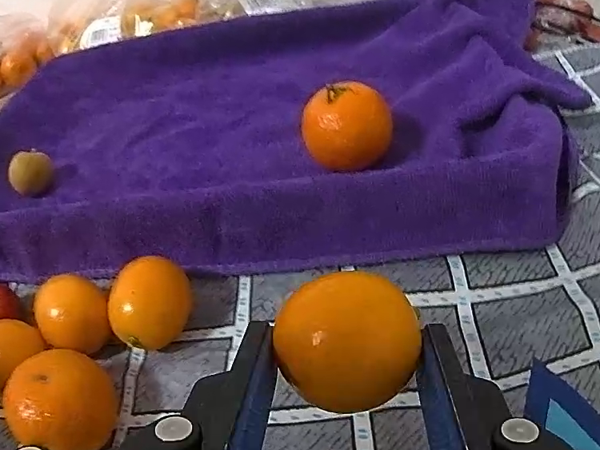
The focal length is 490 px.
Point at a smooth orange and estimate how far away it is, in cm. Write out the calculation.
Pixel: (347, 340)
Edge pixels: (288, 381), (408, 300)
Span in pixels = sqrt((408 - 288)^2 + (381 - 300)^2) = 145 px
Actual span ≈ 3.3 cm
Depth = focal length * actual span / span in pixels = 490 * 3.3 / 145 = 11.2 cm
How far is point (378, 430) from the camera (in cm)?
14.1
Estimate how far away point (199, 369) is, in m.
0.164
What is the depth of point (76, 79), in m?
0.329
